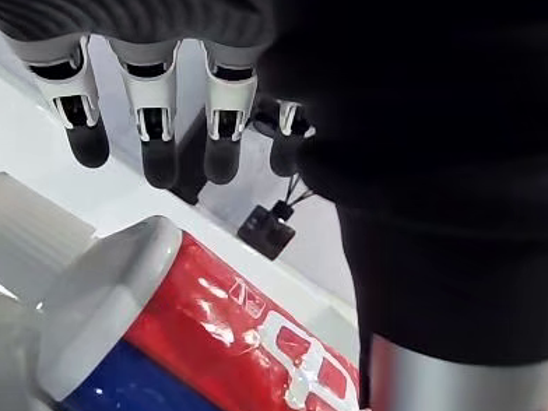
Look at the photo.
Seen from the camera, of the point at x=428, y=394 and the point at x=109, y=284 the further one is the point at x=109, y=284.
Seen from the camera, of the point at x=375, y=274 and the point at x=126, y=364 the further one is the point at x=126, y=364.
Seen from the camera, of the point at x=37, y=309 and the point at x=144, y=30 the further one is the point at x=37, y=309.
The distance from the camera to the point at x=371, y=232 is 0.062m.
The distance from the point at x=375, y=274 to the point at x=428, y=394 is 0.021m.
